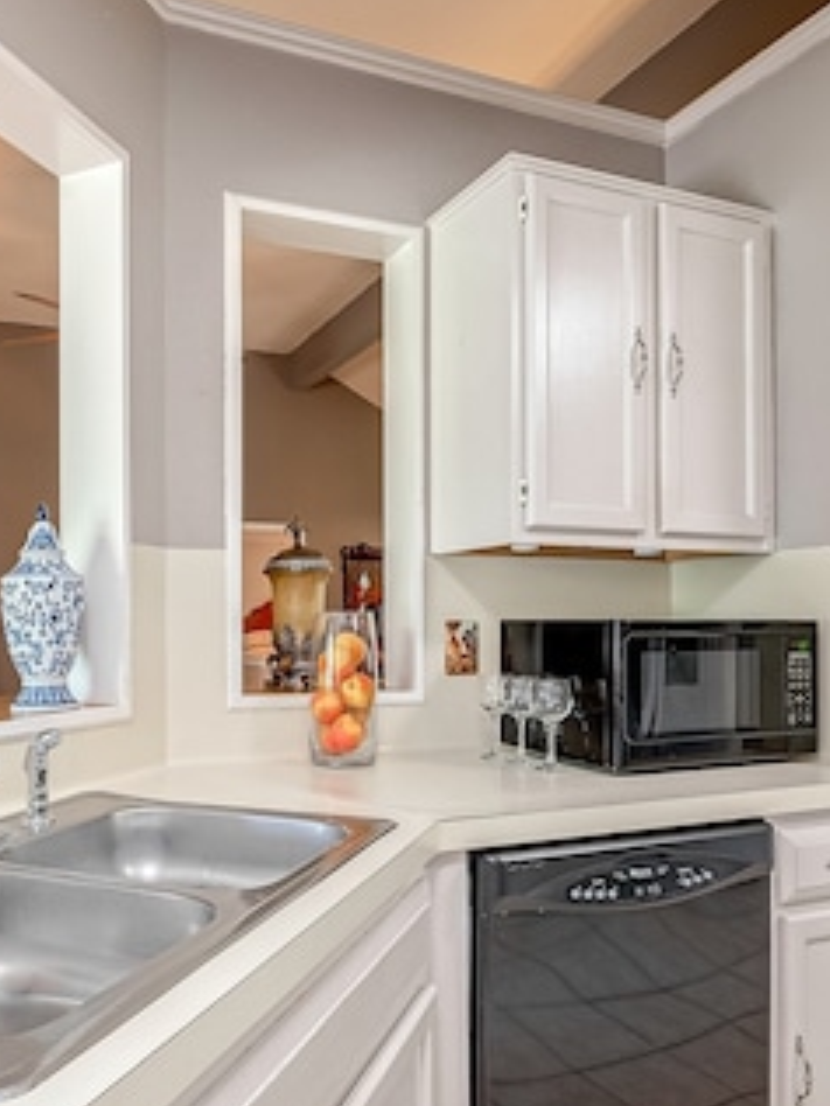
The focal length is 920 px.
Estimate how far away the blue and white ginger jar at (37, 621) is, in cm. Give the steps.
Edges: (42, 502), (40, 712)
Real span ≈ 37.3 cm
Span in pixels = sqrt((42 - 40)^2 + (712 - 502)^2) = 210 px
Distance = focal length * real span / span in pixels = 920 * 37.3 / 210 = 163.4 cm
